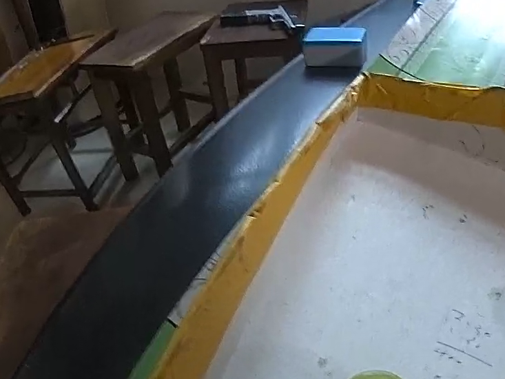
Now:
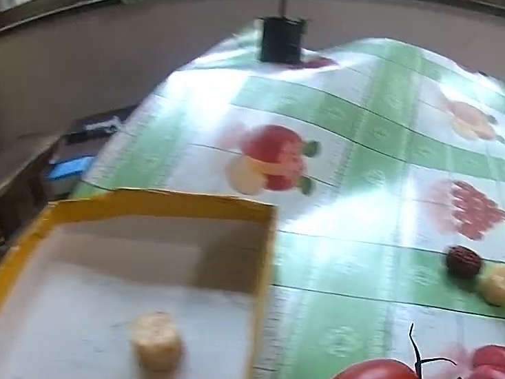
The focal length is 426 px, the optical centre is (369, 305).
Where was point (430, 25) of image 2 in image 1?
out of view
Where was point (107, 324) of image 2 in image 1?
[481, 288]
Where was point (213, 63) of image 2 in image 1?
out of view
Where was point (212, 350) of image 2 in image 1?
out of view
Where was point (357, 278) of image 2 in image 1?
out of view
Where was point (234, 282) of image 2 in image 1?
out of view
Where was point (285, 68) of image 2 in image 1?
out of view
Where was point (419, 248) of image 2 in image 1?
out of view
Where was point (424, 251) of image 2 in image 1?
out of view
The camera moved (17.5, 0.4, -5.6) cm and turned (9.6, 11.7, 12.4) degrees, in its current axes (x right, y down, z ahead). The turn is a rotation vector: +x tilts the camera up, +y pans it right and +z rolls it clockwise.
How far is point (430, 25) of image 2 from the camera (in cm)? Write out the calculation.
In image 1: out of view, so can't triangulate
Depth: about 108.7 cm
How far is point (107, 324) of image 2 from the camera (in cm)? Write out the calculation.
In image 1: (481, 288)
Lens distortion: too large to triangulate
Depth: about 23.1 cm
